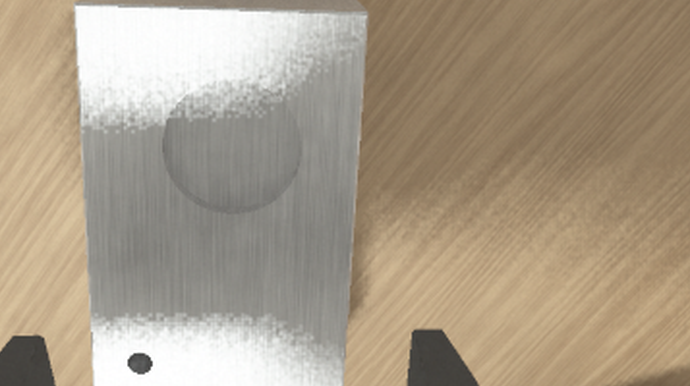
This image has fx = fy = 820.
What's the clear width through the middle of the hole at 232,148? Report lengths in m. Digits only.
0.027

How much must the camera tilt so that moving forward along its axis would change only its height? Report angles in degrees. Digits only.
19

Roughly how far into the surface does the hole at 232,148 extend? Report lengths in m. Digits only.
0.004

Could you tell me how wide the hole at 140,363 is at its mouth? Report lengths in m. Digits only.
0.005

